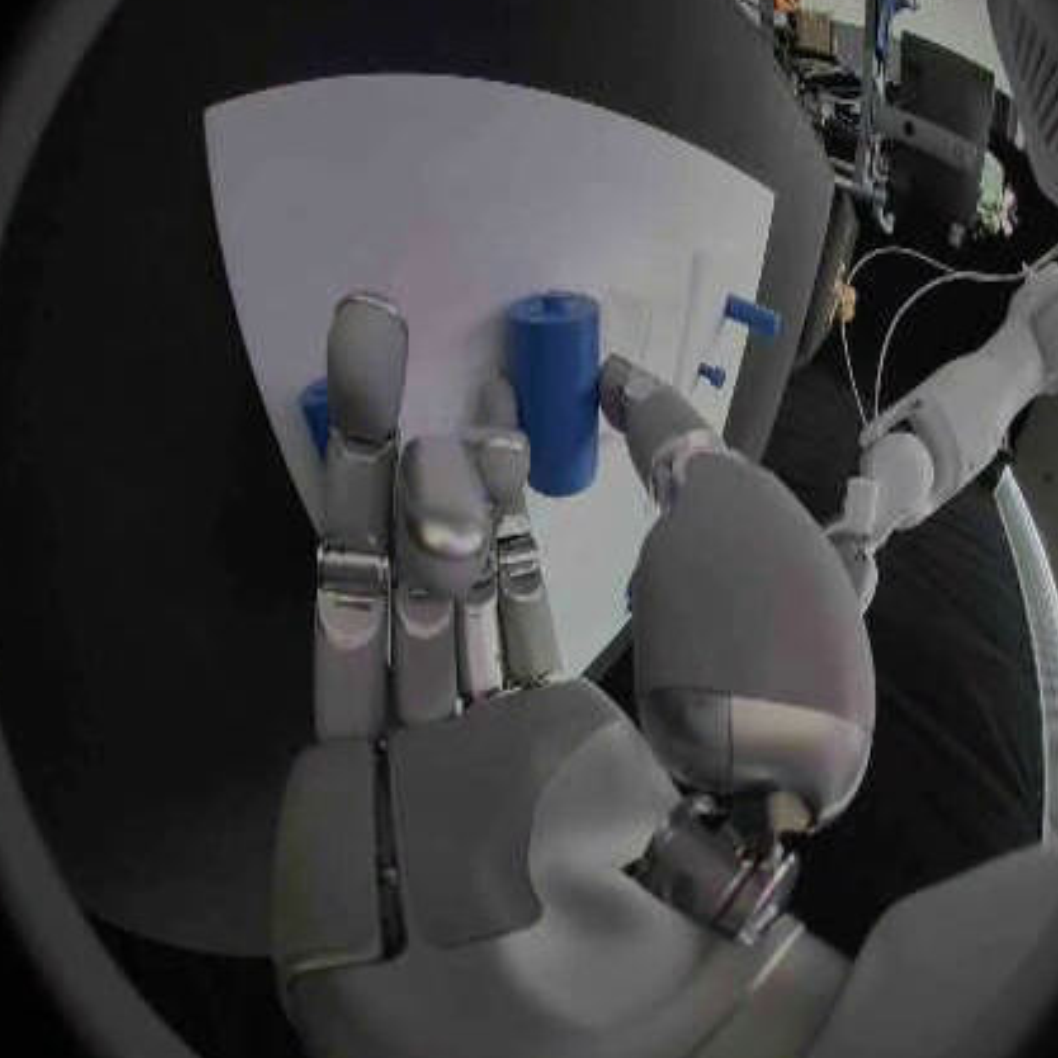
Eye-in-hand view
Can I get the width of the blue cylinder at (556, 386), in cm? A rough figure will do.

3

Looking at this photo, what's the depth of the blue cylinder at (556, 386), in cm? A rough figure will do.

11

